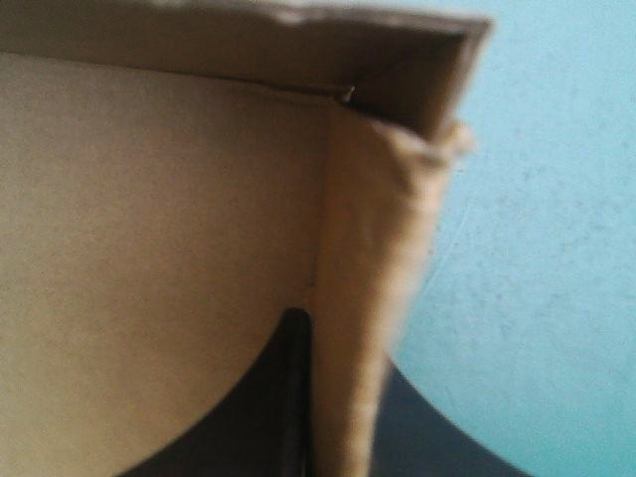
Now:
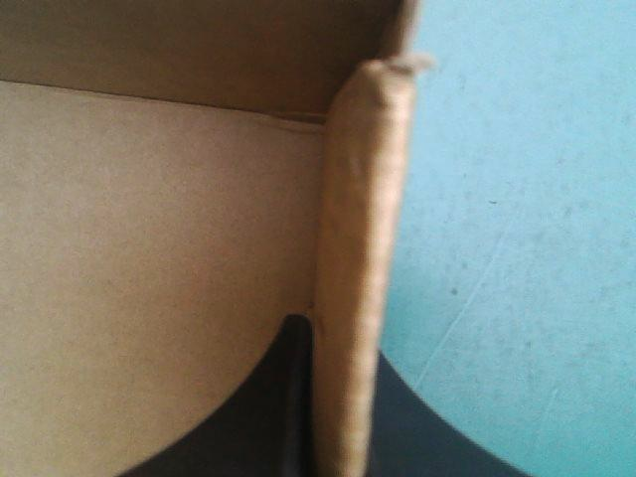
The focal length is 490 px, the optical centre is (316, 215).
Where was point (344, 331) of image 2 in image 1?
on the gripper
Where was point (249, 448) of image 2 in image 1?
on the gripper
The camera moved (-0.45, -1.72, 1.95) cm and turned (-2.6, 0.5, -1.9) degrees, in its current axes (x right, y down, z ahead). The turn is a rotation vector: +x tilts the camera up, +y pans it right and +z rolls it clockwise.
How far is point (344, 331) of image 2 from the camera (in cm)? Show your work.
Match in image 1: it moves with the camera, so can't triangulate
Estimated depth: about 10.5 cm
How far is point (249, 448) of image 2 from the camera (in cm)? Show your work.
Match in image 1: it moves with the camera, so can't triangulate
Estimated depth: about 6.5 cm
